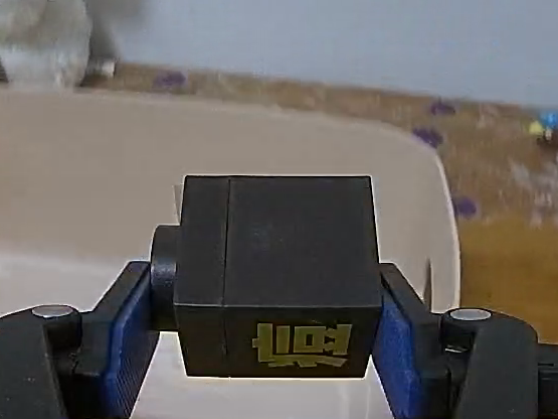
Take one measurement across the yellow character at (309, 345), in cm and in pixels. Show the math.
Actual size: about 1.7 cm
Opposite edges: (252, 344), (349, 346)
Size in pixels = sqrt((349 - 252)^2 + (346 - 344)^2) = 97 px
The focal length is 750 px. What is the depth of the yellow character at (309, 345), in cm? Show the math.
Distance = focal length * actual size / size in pixels = 750 * 1.7 / 97 = 13.1 cm
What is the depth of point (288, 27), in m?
0.681
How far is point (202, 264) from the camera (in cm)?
12.5
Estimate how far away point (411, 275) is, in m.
0.360
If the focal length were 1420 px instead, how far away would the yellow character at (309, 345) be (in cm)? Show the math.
Distance = focal length * actual size / size in pixels = 1420 * 1.7 / 97 = 24.9 cm
